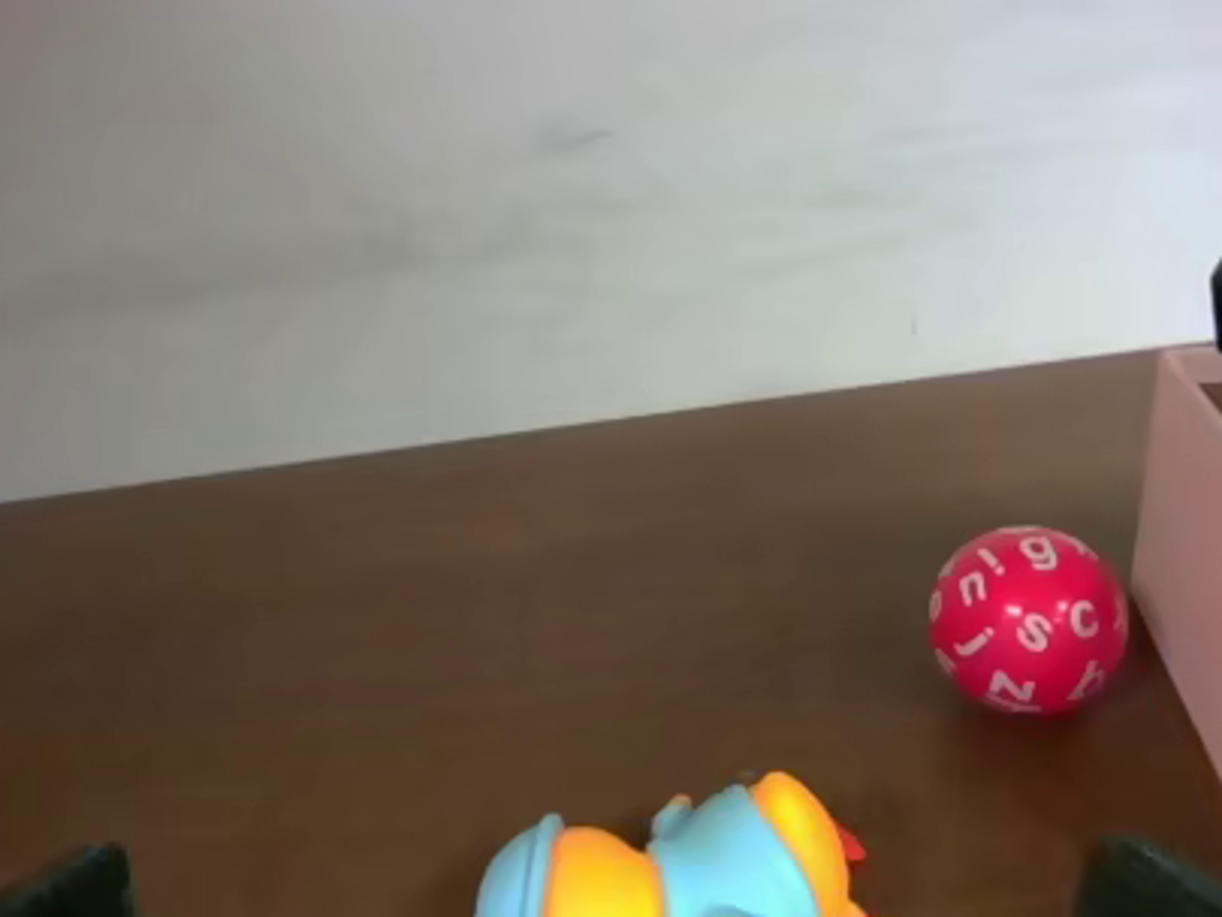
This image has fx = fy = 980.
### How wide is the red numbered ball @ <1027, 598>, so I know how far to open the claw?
~6.2 centimetres

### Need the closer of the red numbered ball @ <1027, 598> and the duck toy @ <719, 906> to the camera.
the duck toy

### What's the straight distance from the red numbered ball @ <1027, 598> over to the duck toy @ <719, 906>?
~14.8 centimetres

